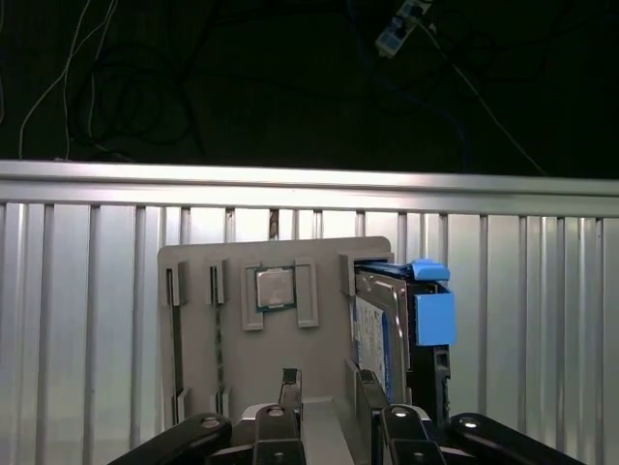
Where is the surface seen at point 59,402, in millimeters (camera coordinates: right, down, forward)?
(-221, 145, 333)

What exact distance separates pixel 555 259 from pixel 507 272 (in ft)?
0.17

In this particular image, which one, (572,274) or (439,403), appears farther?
(572,274)

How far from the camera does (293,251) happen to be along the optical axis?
341 millimetres

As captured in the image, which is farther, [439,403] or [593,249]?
[593,249]

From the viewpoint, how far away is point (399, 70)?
4.077ft

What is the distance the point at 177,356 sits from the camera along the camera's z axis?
32.5cm

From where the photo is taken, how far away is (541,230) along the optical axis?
14.62 inches

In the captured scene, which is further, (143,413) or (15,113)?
(15,113)

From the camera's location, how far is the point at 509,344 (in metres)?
0.36

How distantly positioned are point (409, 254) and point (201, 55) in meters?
1.10

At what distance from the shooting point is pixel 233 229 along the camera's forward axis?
0.35 m

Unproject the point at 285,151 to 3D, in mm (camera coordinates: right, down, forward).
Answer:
(-75, -271, 1209)

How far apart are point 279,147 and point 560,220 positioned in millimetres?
939

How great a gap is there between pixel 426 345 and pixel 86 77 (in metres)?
1.35

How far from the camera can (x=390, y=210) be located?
0.36 m

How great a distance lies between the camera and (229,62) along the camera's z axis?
1.20 meters

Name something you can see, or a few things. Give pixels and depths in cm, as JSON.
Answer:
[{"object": "disk", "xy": [382, 334], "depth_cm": 23.8}, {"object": "processor chip", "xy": [276, 287], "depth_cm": 33.2}, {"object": "grey holder plate", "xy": [198, 339], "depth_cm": 33.4}]
